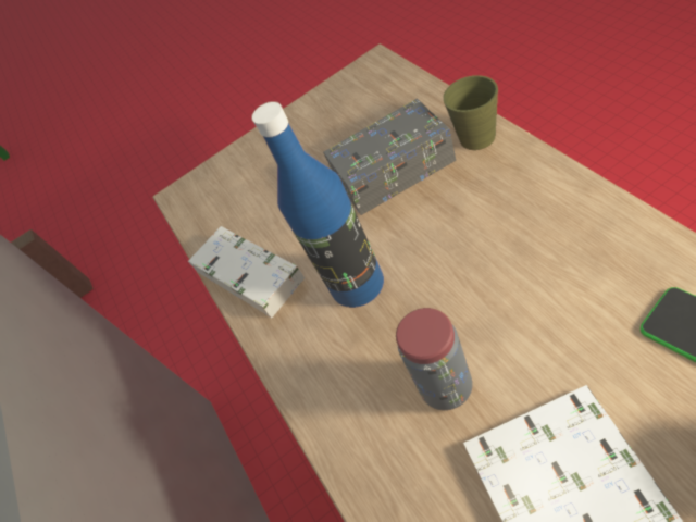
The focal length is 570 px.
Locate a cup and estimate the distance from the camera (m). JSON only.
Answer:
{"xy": [475, 121], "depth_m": 0.796}

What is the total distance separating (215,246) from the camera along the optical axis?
85.5 centimetres

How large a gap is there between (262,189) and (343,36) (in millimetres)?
1594

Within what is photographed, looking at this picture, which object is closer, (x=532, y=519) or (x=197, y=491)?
(x=532, y=519)

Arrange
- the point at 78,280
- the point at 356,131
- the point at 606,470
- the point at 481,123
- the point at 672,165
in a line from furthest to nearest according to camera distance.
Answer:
the point at 78,280, the point at 672,165, the point at 356,131, the point at 481,123, the point at 606,470

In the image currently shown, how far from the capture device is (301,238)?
0.65 metres

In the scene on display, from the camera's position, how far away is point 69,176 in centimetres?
233.2

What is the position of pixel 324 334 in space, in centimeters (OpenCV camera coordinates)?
(-3.1, 9.6, 74.1)

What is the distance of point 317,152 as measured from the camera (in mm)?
961

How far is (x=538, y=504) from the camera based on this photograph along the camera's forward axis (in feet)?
1.76

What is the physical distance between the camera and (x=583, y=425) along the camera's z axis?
0.56 meters

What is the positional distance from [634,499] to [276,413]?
3.292 feet

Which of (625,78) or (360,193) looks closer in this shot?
(360,193)

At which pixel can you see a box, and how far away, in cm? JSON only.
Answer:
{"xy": [247, 271], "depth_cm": 80.5}

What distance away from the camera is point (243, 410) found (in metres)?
1.44

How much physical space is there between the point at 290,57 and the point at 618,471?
2152mm

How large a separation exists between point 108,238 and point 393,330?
1.59m

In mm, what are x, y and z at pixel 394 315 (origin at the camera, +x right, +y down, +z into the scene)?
(59, 70, 725)

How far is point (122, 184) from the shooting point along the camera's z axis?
218.4 cm

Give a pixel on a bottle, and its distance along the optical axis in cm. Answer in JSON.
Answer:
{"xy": [320, 214], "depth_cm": 60.9}
